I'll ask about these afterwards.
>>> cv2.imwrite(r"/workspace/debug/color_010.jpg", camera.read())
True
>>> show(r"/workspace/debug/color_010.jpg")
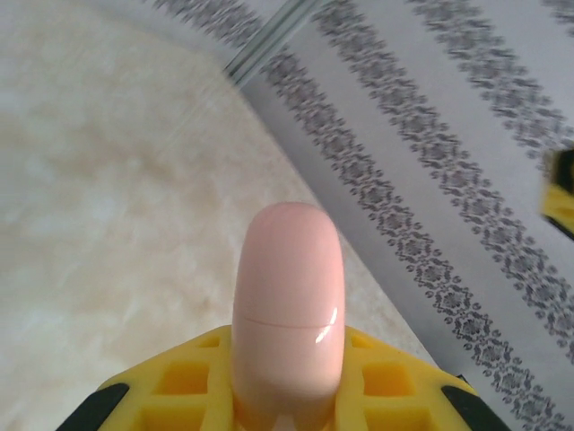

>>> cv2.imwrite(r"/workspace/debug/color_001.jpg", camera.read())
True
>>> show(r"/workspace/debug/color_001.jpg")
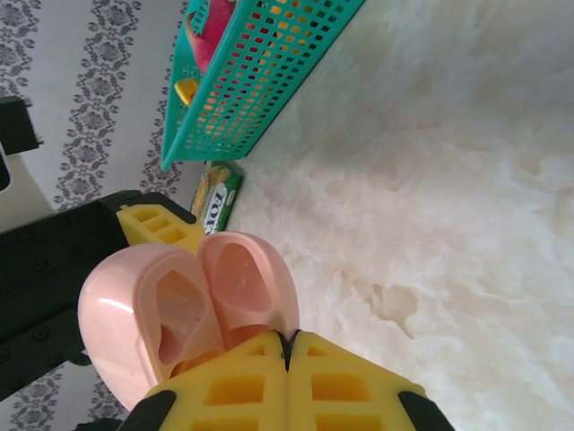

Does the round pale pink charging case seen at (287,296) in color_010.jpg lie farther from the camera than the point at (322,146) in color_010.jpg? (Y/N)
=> N
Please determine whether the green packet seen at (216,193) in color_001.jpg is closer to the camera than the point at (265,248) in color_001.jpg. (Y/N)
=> N
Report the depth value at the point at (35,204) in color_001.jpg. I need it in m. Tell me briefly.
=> About 0.174 metres.
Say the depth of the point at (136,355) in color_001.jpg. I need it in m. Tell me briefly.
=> 0.072 metres.
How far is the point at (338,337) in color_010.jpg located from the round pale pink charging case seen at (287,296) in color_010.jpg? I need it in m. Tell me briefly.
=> Straight line: 0.012 metres.
